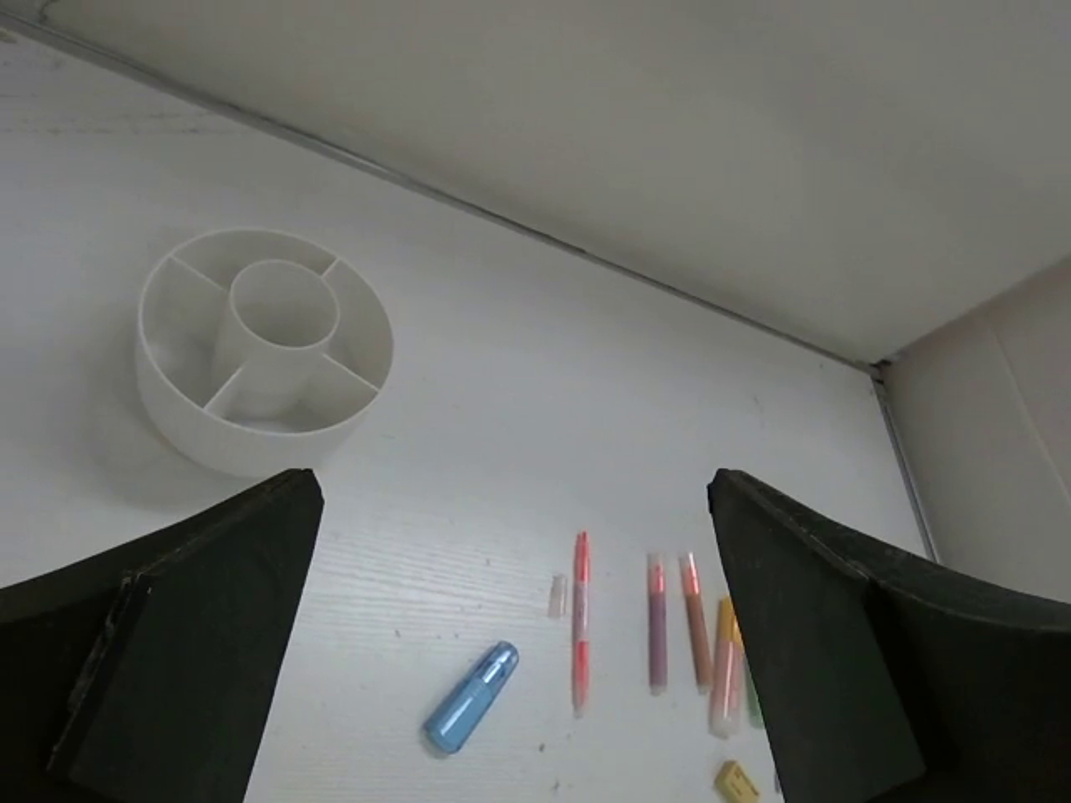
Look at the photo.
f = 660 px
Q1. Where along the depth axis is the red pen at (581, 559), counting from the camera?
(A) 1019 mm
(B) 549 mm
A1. B

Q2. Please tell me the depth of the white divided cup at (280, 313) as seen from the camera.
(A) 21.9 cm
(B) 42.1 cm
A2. B

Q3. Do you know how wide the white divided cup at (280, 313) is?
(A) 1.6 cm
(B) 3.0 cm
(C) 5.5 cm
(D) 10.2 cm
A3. C

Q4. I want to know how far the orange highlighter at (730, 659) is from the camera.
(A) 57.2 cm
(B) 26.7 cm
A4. A

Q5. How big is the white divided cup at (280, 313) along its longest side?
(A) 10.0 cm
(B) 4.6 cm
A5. A

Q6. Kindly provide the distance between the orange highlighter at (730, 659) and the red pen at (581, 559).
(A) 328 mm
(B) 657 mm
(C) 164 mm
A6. C

